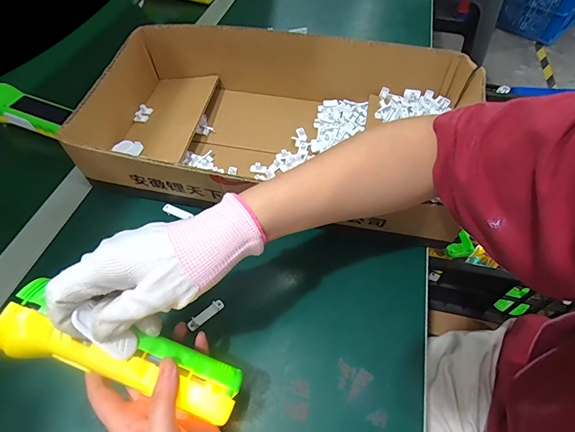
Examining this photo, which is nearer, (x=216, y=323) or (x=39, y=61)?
(x=216, y=323)

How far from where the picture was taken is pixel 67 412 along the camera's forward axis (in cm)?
28.8

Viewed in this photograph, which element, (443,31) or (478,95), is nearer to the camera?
(478,95)

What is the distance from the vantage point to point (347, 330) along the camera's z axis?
12.88 inches

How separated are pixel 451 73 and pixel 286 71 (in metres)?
0.206

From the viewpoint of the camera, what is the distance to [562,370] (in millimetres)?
220

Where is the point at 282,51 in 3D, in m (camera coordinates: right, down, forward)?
(-0.006, -0.208, 0.443)

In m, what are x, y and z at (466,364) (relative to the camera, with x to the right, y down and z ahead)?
(0.199, 0.165, 0.388)

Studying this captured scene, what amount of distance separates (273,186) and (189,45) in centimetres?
33.1

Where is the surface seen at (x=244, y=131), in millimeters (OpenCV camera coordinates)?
(-58, -114, 472)

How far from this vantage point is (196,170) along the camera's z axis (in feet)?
1.087

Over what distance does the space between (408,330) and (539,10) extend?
8.470 feet

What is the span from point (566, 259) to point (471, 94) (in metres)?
0.264

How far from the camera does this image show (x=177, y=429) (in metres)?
0.217

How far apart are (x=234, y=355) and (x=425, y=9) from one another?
722 mm

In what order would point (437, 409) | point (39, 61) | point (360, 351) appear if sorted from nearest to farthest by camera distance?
point (360, 351), point (437, 409), point (39, 61)

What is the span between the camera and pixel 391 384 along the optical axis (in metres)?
0.295

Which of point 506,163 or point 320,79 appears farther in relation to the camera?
point 320,79

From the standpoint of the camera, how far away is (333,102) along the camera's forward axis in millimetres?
474

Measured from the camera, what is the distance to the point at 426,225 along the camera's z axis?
0.334 metres

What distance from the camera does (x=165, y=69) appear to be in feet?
1.665

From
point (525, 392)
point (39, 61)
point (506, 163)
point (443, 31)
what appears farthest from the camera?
point (443, 31)

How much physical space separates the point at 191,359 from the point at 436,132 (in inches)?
9.60
